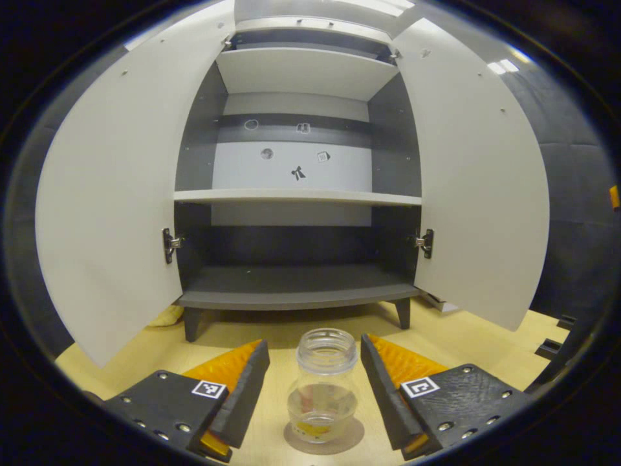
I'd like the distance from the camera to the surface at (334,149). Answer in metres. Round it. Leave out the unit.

0.60

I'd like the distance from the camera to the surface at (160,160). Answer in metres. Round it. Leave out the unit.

0.23

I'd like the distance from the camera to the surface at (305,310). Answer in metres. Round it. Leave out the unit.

0.53

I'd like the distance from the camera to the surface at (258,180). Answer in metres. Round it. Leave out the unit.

0.58

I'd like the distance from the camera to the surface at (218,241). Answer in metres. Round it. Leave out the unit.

0.55

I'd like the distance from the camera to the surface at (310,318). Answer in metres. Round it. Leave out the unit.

0.49

